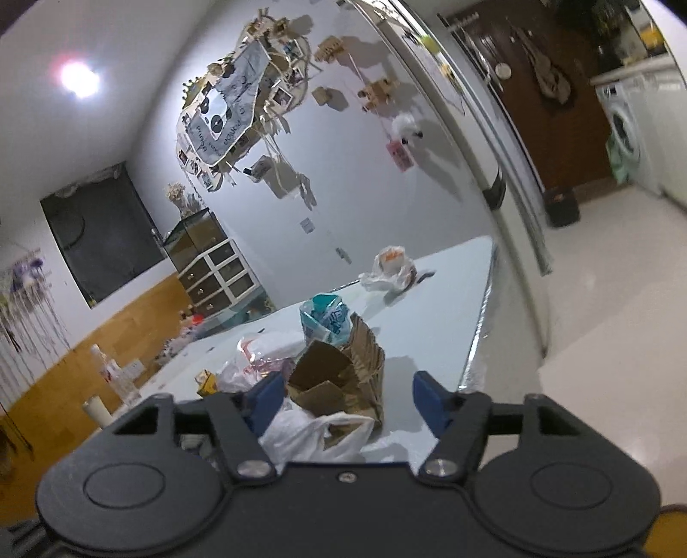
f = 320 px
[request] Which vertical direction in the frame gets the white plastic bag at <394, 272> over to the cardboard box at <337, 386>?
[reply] down
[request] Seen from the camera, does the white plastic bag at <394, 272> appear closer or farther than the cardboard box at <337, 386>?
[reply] farther
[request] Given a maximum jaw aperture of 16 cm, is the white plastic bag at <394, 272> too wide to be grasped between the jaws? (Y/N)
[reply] N
